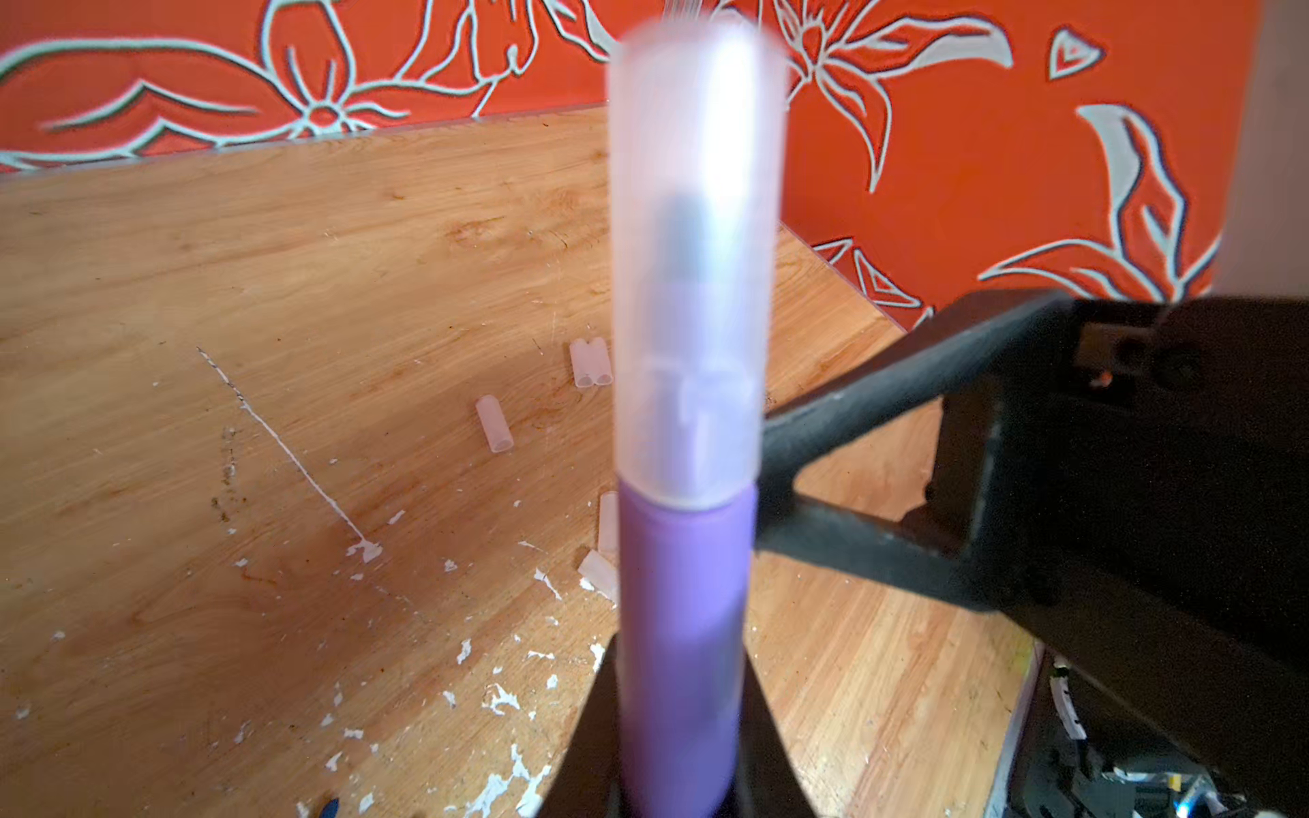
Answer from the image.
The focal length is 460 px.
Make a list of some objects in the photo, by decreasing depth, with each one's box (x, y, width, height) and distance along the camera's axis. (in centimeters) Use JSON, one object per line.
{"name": "small pink plastic piece", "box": [569, 338, 26, 51], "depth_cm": 37.5}
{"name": "small pink plastic piece", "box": [588, 337, 26, 49], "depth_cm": 36.9}
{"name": "small pink plastic piece", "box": [475, 395, 39, 58], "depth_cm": 31.3}
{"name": "small pink plastic piece", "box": [579, 550, 40, 54], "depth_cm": 28.9}

